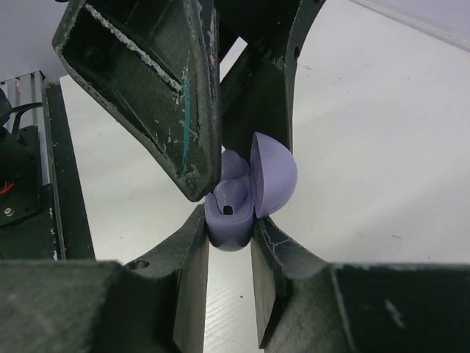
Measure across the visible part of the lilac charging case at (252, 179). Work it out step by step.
Physical span ≈ 4.6 cm
Edges: (208, 227), (284, 146)
Apparent span = sqrt((284 - 208)^2 + (227 - 146)^2) = 111 px
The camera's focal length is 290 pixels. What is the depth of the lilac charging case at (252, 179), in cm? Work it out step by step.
Depth = focal length * physical span / apparent span = 290 * 4.6 / 111 = 12.0 cm
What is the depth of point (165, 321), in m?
0.058
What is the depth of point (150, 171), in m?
0.402
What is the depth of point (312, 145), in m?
0.406
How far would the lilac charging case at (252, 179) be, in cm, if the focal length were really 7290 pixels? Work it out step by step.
Depth = focal length * physical span / apparent span = 7290 * 4.6 / 111 = 302.1 cm
